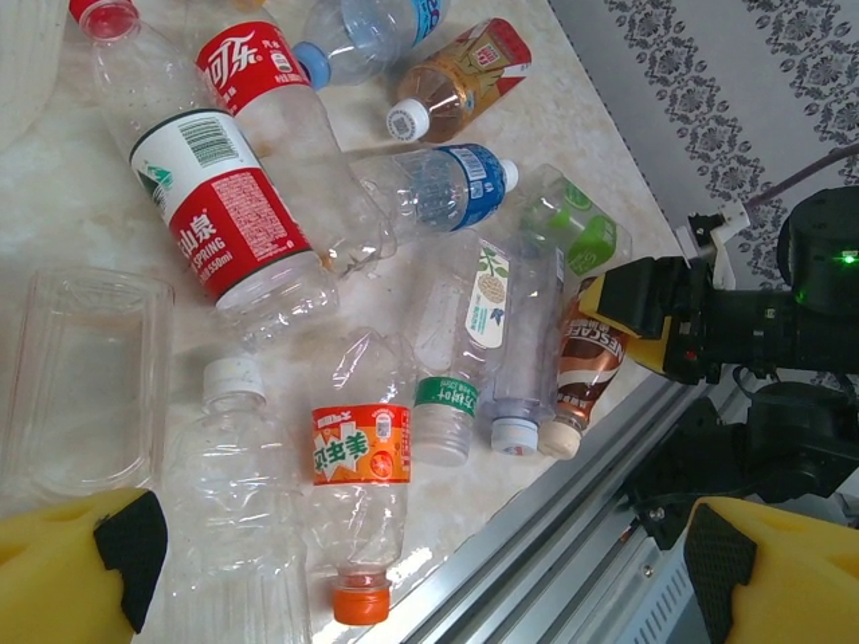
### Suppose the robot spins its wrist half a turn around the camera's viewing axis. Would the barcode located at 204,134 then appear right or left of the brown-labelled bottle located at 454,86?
Right

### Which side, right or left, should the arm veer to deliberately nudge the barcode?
Left

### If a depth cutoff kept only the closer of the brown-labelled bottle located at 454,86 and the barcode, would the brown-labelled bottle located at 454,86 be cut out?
Yes

